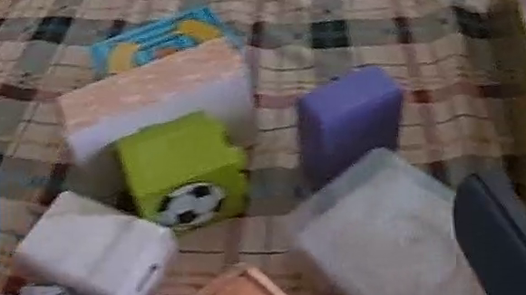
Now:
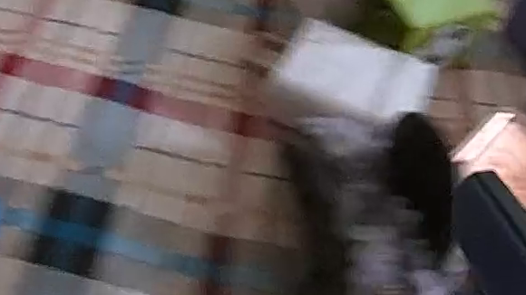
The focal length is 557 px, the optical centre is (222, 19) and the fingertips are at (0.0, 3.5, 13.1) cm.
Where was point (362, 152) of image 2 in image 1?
out of view
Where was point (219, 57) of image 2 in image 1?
[7, 228]
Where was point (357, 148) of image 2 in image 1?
out of view
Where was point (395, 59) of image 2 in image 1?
[124, 225]
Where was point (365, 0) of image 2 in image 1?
[116, 168]
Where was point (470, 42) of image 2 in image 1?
[222, 194]
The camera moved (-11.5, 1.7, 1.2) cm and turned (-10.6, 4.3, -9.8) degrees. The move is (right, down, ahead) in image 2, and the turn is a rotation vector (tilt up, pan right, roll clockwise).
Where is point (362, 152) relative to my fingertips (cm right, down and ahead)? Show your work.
In image 1: out of view, so can't triangulate
Depth ~ 14.4 cm
Right of the camera ~ 3.8 cm
Down from the camera ~ 3.6 cm
Offset = (right, down, depth) - fingertips = (3.8, 3.6, 14.4) - (0.0, 3.5, 13.1) = (3.8, 0.1, 1.3) cm
Between the fingers? maybe
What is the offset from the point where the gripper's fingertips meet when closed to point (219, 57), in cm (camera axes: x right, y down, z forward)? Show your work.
In image 1: (7, 228)
Lens distortion: too large to triangulate
Depth ~ 19.9 cm
Right of the camera = (x - centre x) * depth / focal length = (219 - 222) * 19.9 / 557 = -0.1 cm
Down from the camera = (y - centre y) * depth / focal length = (57 - 19) * 19.9 / 557 = 1.4 cm
Offset = (right, down, depth) - fingertips = (-0.1, 1.4, 19.9) - (0.0, 3.5, 13.1) = (-0.1, -2.1, 6.8) cm
Between the fingers? no
